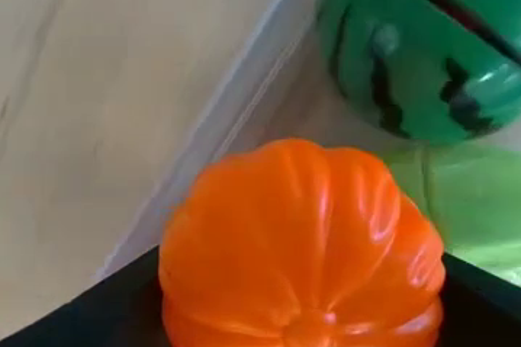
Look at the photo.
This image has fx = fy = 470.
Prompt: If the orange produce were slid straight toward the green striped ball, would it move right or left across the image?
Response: right

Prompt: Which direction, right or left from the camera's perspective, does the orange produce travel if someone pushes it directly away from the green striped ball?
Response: left

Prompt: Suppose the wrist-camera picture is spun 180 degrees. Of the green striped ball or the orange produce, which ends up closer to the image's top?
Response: the orange produce

